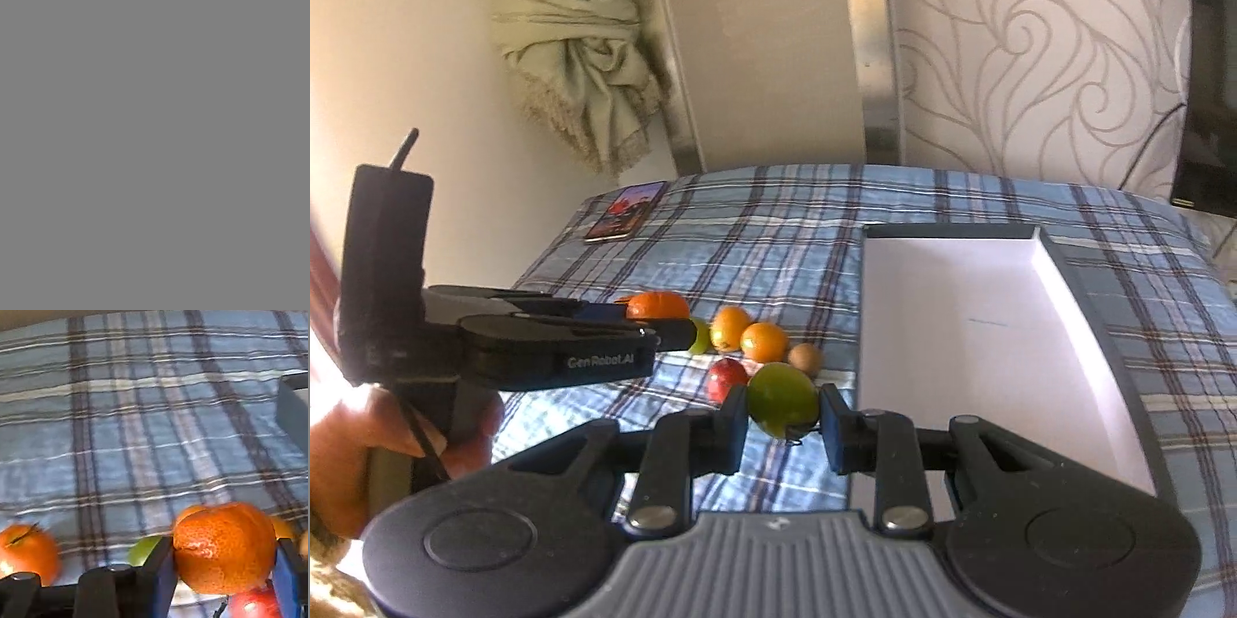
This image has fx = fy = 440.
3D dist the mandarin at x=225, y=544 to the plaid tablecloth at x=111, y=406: 25.4 centimetres.
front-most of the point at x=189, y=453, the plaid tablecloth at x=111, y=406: The point at x=189, y=453.
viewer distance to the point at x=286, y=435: 33.7 centimetres.
